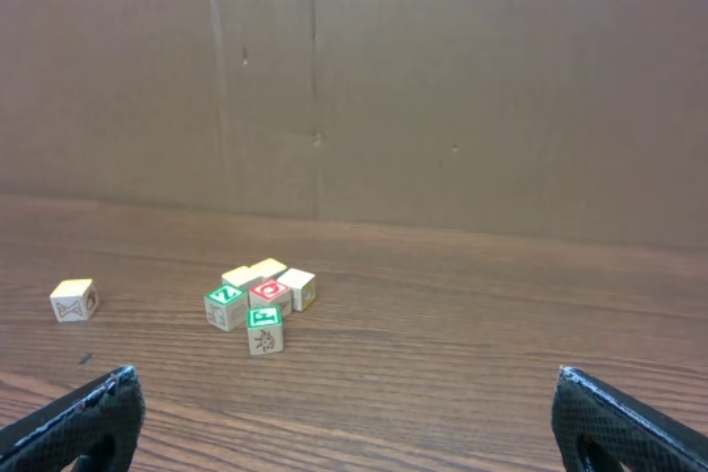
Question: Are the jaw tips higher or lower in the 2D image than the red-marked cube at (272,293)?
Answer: lower

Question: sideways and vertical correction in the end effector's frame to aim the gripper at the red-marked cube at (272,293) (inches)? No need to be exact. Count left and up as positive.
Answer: [3, -6]

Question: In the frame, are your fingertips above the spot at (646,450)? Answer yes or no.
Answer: yes

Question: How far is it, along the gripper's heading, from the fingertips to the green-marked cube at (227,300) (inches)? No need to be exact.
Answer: 11

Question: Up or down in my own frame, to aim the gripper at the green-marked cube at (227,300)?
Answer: down

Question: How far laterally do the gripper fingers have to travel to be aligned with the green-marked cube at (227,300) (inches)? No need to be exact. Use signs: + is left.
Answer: 4

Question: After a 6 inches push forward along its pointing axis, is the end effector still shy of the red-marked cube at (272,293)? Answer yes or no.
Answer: yes

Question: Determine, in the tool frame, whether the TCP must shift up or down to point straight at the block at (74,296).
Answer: down

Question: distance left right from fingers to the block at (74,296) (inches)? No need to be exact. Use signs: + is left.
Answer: 10

